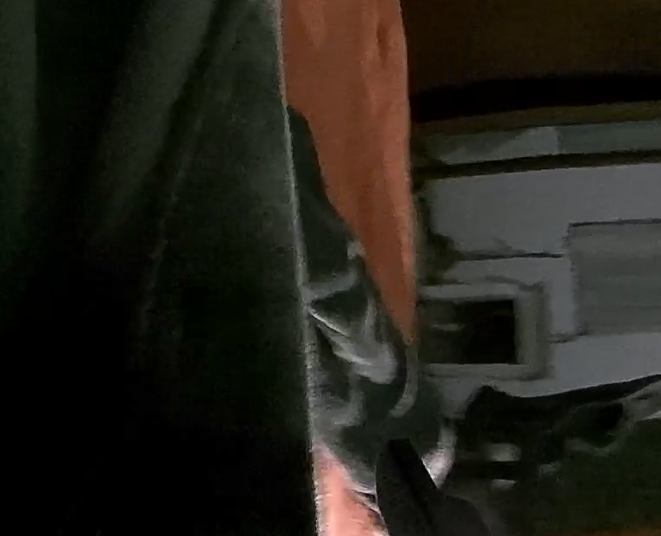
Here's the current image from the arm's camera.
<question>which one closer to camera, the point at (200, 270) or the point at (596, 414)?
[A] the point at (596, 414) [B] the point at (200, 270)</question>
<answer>[B] the point at (200, 270)</answer>
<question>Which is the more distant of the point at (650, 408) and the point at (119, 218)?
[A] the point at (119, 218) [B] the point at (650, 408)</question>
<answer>[B] the point at (650, 408)</answer>
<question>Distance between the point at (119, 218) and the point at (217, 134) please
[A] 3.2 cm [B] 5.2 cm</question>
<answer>[A] 3.2 cm</answer>
